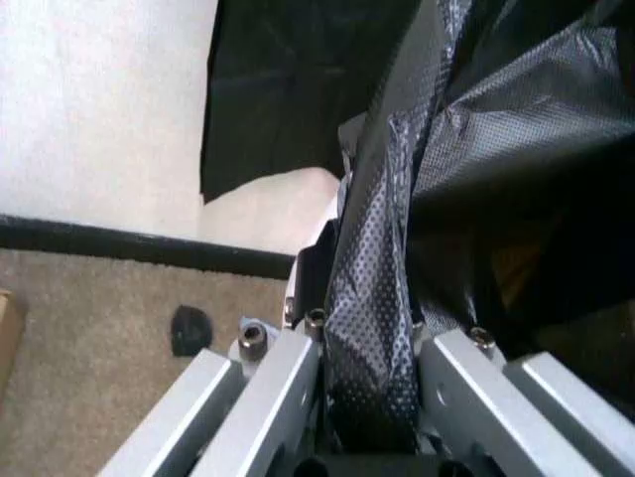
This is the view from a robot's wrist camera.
> How far away from the viewer does point (195, 140) sit? Reply in plain English.
Depth: 37.2 centimeters.
> How far is point (175, 121) from me, looking through this camera? Reply in plain English.
Around 34.7 centimeters.
> What's the distance between point (406, 400) and point (578, 423)? Reply in plain English.
approx 3.5 centimeters
> I want the depth gap: how far behind point (294, 371) is point (88, 168)? Reply in plain English.
It's 29.6 centimeters farther away.
> Any idea how far point (88, 168) is from point (175, 121)? Reply in plain English.
Roughly 11.9 centimeters in a straight line.
> What's the distance from my viewpoint to point (578, 423)? Reply in plain English.
6.4 centimeters, roughly.
> Please report the distance between the lens and point (481, 406). Reply in plain English.
Its depth is about 6.6 centimeters.
